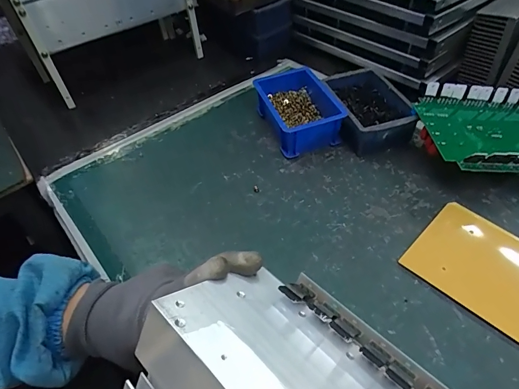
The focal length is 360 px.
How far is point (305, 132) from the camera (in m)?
0.53
